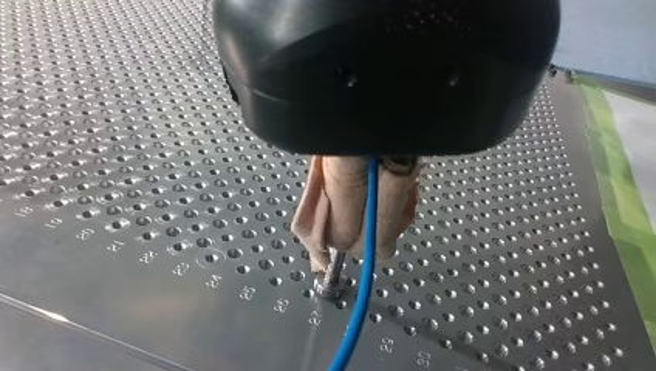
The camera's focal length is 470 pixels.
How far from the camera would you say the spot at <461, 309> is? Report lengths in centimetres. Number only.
28.1

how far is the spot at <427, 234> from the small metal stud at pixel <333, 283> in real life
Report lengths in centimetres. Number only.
9.7

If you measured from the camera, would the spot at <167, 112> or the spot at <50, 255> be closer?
spot at <50, 255>

